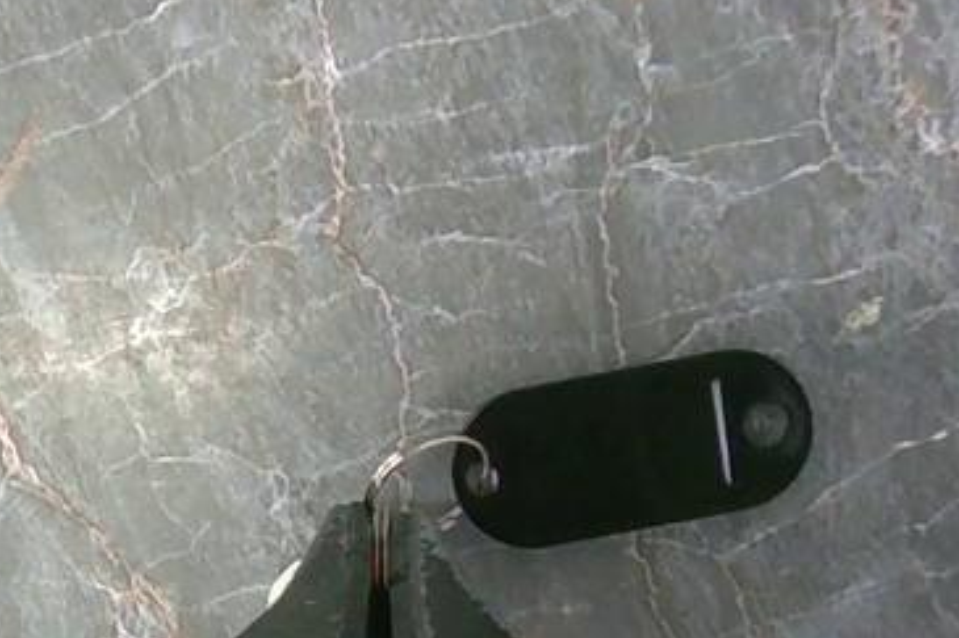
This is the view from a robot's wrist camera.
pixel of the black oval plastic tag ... (x=631, y=447)
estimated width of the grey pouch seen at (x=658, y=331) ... not found
